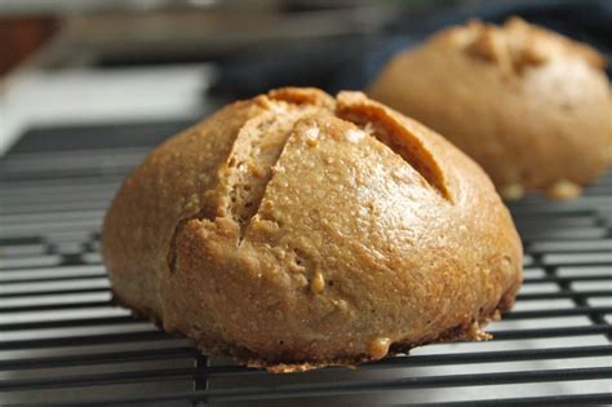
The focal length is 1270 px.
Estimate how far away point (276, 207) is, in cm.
36.1
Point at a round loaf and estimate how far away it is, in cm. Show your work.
Pixel: (311, 235)
Edges: (106, 224), (520, 247)
Size in the image = √((520 - 106)² + (247 - 224)²) = 415 px
True size ≈ 12.0 cm
Distance = focal length × true size / size in the image = 1270 × 12.0 / 415 = 36.7 cm
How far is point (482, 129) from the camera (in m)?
0.515
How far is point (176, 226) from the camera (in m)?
0.374
